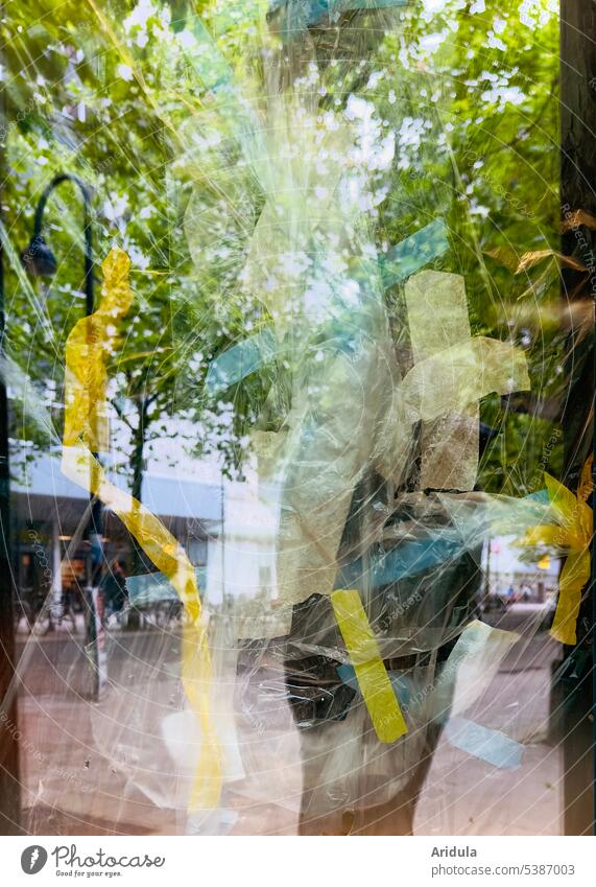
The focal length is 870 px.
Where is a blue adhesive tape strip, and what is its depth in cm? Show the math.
Pixel: (484, 743)
Endpoints: (445, 725), (521, 761)
Apparent size = sqrt((521 - 445)^2 + (761 - 725)^2) = 84 px
True size: about 14.6 cm
Distance from the camera = focal length * true size / apparent size = 870 * 14.6 / 84 = 151.2 cm
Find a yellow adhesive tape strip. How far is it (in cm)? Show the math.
Pixel: (137, 513)
Endpoints: (108, 258), (216, 806)
Apparent size = sqrt((216 - 108)^2 + (806 - 258)^2) = 559 px
True size: about 97.8 cm
Distance from the camera = focal length * true size / apparent size = 870 * 97.8 / 559 = 152.2 cm
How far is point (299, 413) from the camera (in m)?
1.515
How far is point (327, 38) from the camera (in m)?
1.512
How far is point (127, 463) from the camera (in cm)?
152.3
